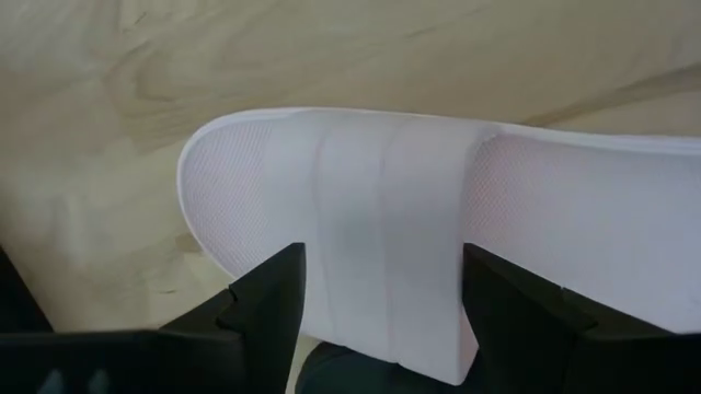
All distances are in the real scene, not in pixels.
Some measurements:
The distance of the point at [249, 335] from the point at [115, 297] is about 21.9 cm.
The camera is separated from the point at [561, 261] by 14.5 cm.
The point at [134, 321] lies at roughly 23.1 cm from the camera.
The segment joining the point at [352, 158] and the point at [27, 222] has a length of 23.4 cm.
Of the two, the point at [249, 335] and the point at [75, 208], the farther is the point at [75, 208].
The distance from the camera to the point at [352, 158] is 12.0 cm.
